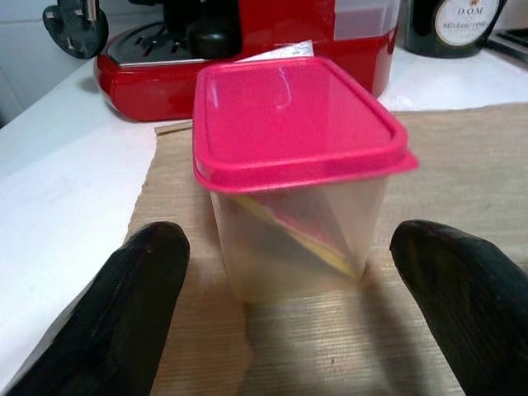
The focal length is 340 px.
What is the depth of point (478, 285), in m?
0.064
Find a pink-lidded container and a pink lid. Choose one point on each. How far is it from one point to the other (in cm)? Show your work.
Pink-lidded container: at (298, 152), depth ≈ 9.4 cm
Pink lid: at (285, 123), depth ≈ 11.0 cm
Difference across the image ≈ 1.2 cm
Depth difference = 11.0 − 9.4 = 1.6 cm
Distance = √(difference across the image² + depth difference²) = √(1.2² + 1.6²) = 2.0 cm
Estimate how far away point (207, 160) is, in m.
0.091
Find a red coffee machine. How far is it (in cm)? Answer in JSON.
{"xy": [147, 68], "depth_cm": 25.2}
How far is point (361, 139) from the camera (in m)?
0.099
